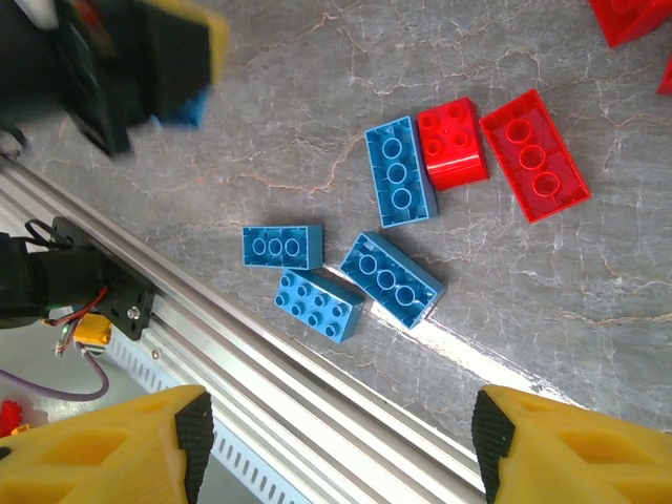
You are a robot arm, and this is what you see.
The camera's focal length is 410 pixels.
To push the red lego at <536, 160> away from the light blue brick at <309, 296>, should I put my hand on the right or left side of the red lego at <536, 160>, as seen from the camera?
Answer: Left
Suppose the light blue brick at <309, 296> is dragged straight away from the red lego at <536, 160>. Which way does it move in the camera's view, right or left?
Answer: Left
